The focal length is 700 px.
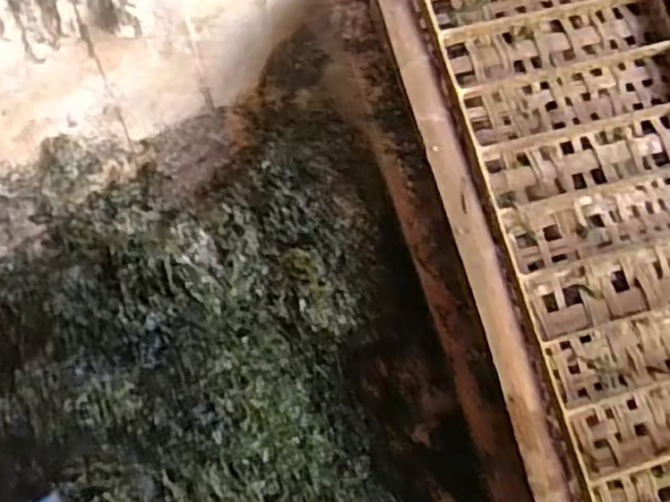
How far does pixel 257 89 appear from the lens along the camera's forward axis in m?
0.824

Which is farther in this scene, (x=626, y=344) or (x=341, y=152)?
(x=341, y=152)

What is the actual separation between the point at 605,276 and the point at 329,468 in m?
0.307

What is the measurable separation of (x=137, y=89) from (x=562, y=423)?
559mm

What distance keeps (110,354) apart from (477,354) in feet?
1.107

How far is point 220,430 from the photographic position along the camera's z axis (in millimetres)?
571

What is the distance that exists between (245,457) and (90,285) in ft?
0.760

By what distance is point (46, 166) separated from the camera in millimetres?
801

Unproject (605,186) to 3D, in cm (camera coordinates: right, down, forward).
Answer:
(25.6, -6.1, 65.7)

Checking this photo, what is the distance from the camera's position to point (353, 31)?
71.9 cm

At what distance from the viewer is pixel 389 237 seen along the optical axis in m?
0.760

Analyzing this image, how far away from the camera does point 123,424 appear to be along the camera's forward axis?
568 mm

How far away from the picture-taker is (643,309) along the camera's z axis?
0.636 meters

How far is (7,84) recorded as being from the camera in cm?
72.7

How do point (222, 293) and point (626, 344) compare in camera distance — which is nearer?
point (626, 344)

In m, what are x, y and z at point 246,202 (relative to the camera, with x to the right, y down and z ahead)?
(-0.093, -0.050, 0.740)

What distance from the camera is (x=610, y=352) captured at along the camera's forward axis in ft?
2.039

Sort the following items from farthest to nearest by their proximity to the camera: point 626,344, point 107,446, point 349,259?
point 349,259 → point 626,344 → point 107,446

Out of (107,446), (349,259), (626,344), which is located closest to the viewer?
(107,446)

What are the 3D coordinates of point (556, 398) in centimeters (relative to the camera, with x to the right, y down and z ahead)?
(18.9, 12.7, 59.4)

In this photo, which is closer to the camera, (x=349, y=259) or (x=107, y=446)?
(x=107, y=446)

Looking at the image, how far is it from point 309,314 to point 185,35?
32.2 centimetres

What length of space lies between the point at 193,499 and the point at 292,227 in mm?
295
